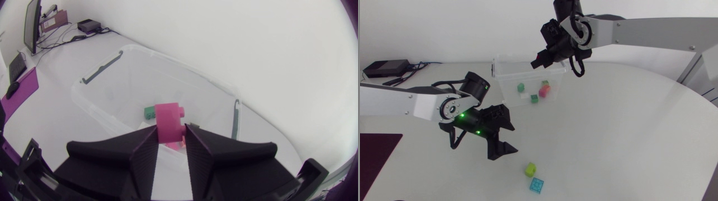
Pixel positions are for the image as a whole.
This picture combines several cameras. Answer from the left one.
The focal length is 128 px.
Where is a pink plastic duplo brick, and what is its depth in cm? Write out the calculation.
Position in the image: (169, 119)
Edges: (168, 103), (172, 143)
Size in pixels = sqrt((172 - 168)^2 + (143 - 103)^2) = 40 px
True size: about 3.1 cm
Distance = focal length * true size / size in pixels = 128 * 3.1 / 40 = 9.9 cm
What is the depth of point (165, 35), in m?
0.533
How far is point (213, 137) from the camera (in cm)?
6.3
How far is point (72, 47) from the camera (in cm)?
52.0
